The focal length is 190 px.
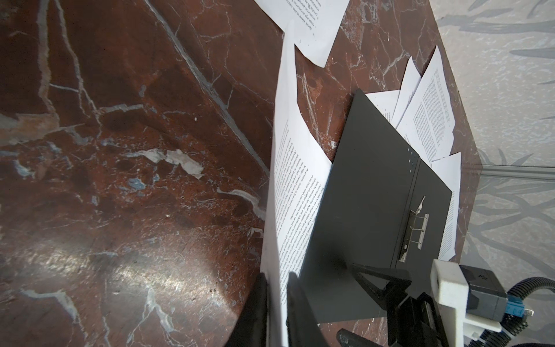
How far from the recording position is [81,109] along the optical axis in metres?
0.126

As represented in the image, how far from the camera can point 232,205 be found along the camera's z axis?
0.614 feet

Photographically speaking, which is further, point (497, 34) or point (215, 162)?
point (497, 34)

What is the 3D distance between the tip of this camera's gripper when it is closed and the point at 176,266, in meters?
0.112

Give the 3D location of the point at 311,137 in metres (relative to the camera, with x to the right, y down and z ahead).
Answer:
(0.042, -0.041, 0.236)

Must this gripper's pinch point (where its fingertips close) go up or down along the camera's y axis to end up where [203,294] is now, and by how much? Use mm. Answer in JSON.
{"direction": "down", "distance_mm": 54}

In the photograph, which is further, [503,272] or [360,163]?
[503,272]

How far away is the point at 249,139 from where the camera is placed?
0.192 metres

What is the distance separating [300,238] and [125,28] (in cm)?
24.0

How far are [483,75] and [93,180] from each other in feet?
2.487

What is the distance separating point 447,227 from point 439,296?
48.7 centimetres

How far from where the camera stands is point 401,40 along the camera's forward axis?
0.332 m

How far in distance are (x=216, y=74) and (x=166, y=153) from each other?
0.076 m

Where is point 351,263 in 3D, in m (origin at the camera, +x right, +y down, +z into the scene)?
(0.115, 0.132, 0.302)

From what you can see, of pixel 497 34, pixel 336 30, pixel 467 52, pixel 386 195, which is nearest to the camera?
pixel 336 30

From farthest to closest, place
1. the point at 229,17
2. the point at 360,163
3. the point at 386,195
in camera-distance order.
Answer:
the point at 386,195, the point at 360,163, the point at 229,17

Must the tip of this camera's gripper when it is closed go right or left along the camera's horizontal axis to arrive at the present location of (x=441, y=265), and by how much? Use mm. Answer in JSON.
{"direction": "right", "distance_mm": 169}

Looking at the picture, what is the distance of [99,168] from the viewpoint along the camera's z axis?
134 millimetres

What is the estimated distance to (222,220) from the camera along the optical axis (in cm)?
18.3

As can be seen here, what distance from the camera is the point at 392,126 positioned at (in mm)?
334

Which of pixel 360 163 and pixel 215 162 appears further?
pixel 360 163

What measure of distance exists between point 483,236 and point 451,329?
725 mm

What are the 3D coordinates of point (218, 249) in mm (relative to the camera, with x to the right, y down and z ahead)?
(-55, 67, 183)

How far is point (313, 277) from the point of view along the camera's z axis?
0.845 ft

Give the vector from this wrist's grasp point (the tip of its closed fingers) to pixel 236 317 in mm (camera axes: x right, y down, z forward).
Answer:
(-41, 88, 106)

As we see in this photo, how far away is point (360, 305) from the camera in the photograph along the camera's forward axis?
0.328 m

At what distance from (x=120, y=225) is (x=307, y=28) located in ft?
0.827
